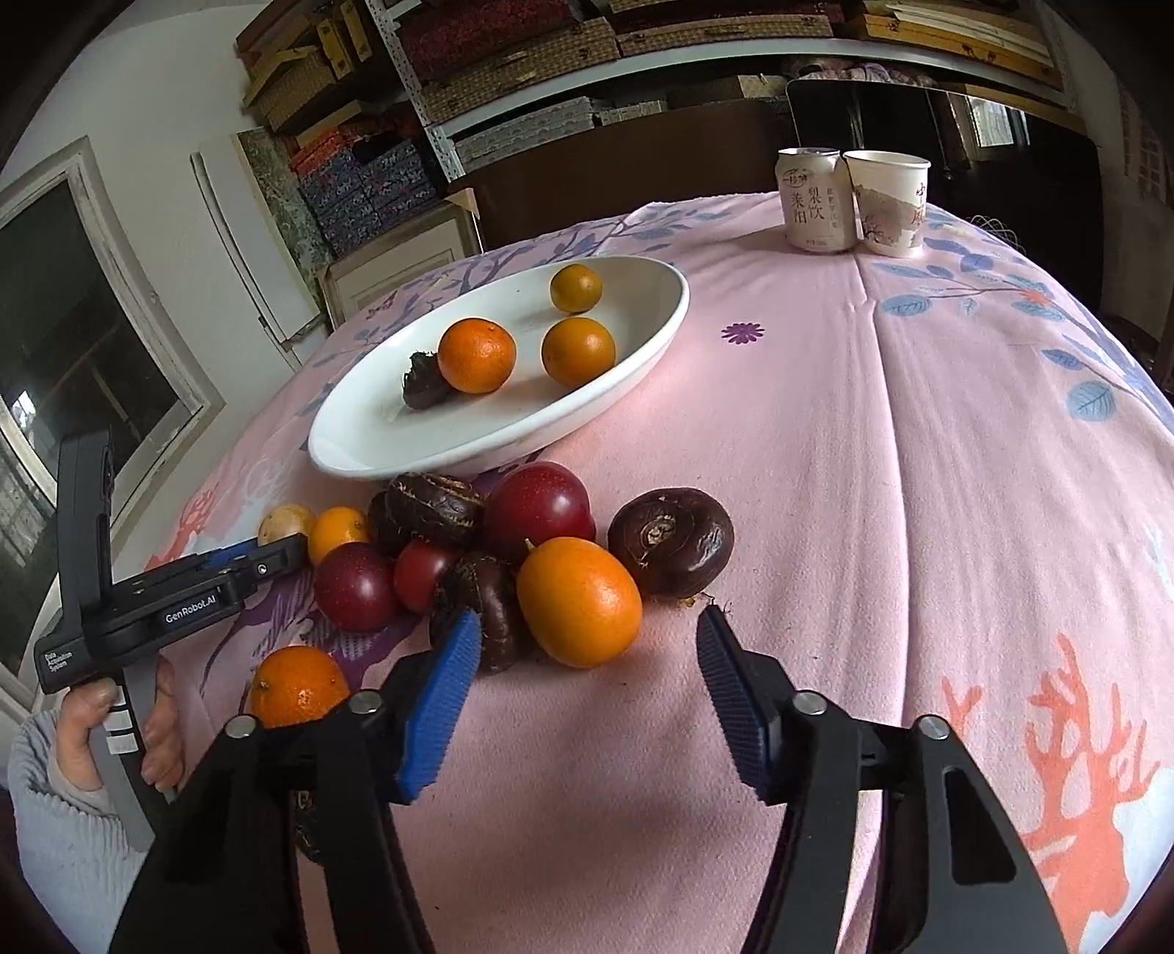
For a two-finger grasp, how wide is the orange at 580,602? Roughly 3.4 cm.
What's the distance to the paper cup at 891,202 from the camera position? Roughly 22.4 cm.
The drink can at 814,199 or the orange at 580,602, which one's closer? The orange.
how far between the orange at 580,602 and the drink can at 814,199 Roughly 34.7 cm.
